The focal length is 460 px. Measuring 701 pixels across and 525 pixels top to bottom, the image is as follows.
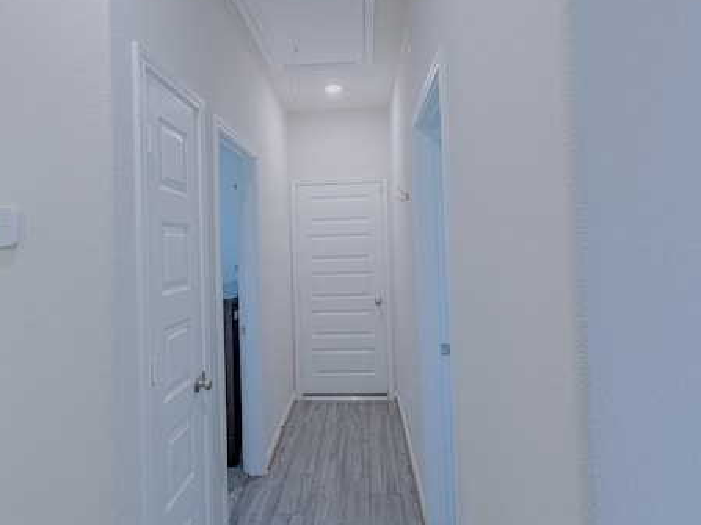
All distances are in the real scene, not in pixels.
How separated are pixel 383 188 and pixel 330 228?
619 mm

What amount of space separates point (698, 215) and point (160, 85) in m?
1.56

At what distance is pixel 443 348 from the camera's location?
228 cm

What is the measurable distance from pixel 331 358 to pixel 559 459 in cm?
370

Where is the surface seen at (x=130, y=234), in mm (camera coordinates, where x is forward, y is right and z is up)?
(1340, -651, 86)

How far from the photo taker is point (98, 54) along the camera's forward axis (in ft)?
4.05

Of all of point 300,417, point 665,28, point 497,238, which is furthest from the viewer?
point 300,417

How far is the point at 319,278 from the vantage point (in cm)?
434

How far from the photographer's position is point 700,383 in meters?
0.66

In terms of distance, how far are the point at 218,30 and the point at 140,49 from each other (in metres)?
0.94

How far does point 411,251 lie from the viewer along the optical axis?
2.60 meters

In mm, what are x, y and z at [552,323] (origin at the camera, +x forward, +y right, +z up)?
(734, 314, -93)

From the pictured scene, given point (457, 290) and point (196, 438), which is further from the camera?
point (196, 438)

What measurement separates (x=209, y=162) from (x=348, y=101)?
7.54 ft

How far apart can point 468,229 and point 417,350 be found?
4.41 ft

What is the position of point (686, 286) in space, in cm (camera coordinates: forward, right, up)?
(66, 47, -3)

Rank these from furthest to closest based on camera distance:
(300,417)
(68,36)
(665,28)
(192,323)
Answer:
(300,417) → (192,323) → (68,36) → (665,28)

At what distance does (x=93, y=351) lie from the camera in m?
1.26

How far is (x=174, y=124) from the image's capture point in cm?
166

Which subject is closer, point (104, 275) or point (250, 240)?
point (104, 275)

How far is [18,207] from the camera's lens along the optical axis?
1.26 metres

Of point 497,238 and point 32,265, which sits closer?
point 497,238

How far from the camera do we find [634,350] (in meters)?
0.66
